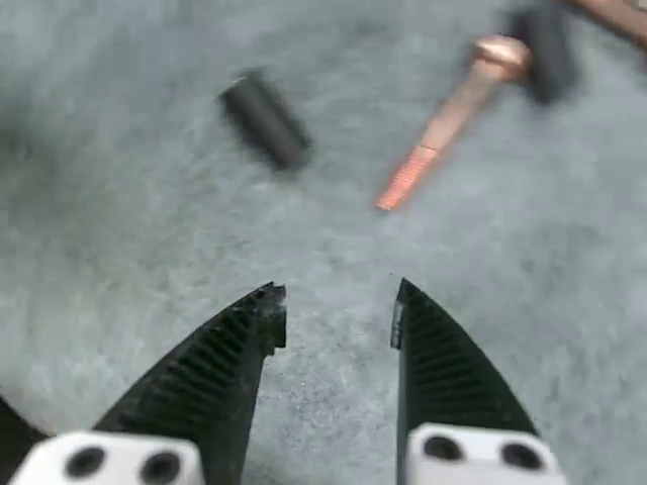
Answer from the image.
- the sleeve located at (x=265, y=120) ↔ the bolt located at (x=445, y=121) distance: 68 mm
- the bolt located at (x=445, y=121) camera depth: 173 mm
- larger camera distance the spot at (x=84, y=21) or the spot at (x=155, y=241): the spot at (x=155, y=241)
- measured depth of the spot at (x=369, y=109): 171 mm
